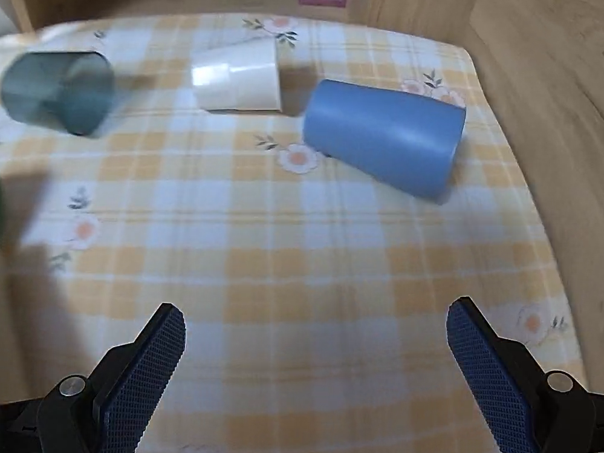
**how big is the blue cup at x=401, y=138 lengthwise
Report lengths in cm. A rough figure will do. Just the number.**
10

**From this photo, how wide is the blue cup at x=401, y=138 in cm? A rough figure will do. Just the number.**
6

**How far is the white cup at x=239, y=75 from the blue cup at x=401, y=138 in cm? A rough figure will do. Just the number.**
13

